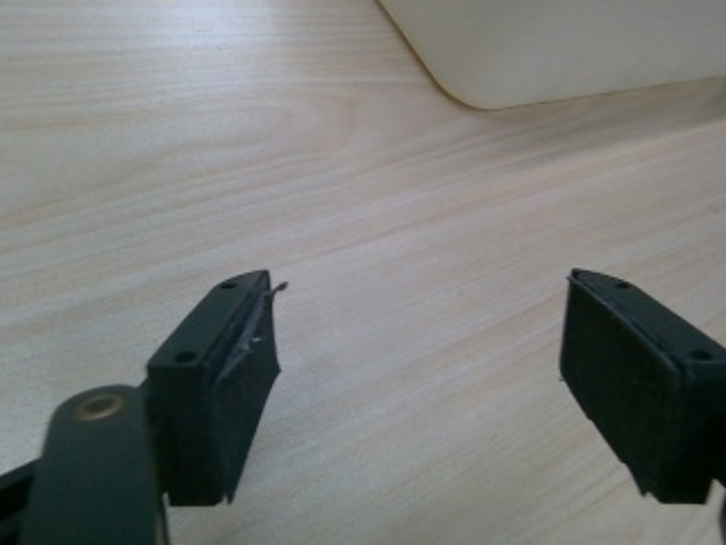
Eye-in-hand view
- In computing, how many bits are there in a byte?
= Eight
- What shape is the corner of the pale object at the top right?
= Rounded
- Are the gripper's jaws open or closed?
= Open
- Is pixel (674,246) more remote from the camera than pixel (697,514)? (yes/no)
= yes
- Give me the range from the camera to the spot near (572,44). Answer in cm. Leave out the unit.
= 20.6
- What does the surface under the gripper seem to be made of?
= Light wood or wood-look laminate
